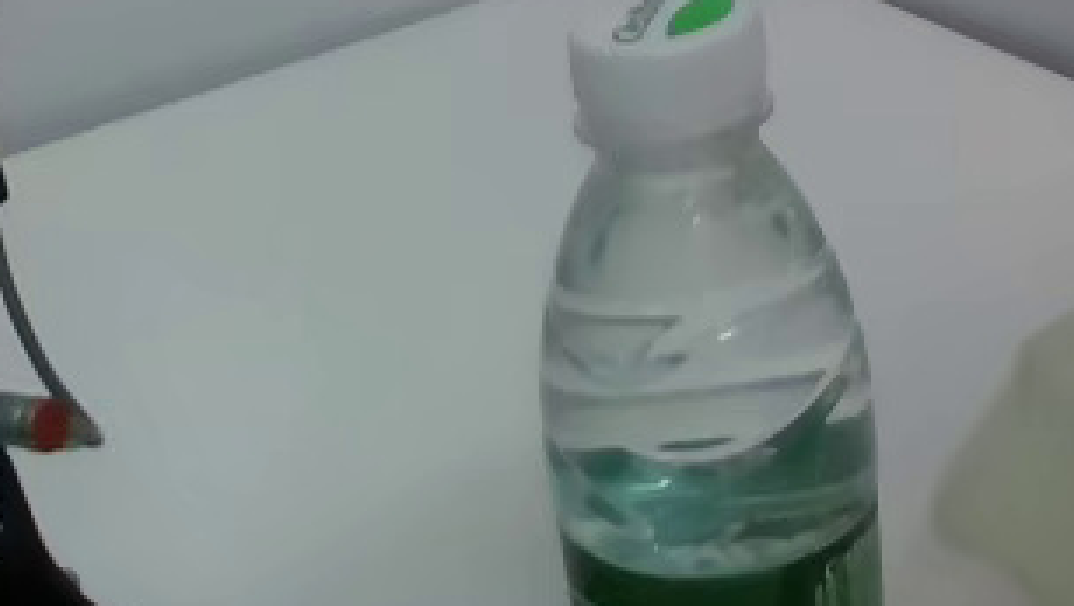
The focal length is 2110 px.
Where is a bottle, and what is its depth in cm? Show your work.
Pixel: (704, 383)
Endpoints: (551, 457), (871, 422)
Size in the image = √((871 − 551)² + (457 − 422)²) = 322 px
Real size ≈ 5.6 cm
Depth = focal length × real size / size in the image = 2110 × 5.6 / 322 = 36.7 cm
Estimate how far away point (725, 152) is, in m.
0.35
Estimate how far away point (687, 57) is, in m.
0.34
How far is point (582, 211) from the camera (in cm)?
37.2
